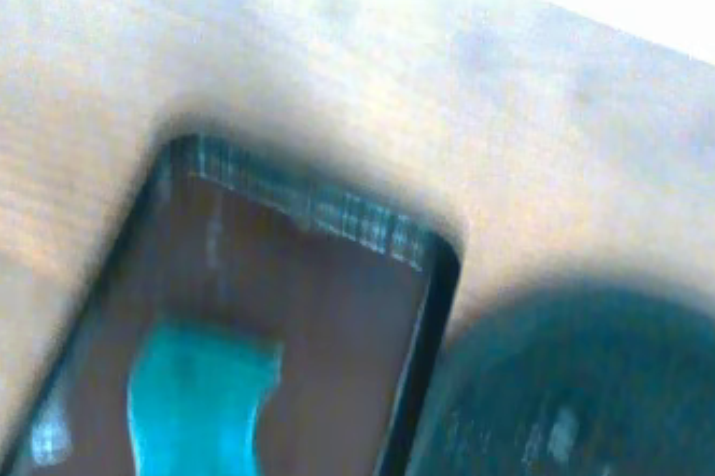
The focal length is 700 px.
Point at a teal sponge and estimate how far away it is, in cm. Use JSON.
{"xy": [190, 455], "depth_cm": 34.1}
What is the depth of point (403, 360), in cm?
40.8
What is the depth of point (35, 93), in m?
0.411
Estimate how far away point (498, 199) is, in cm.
47.0
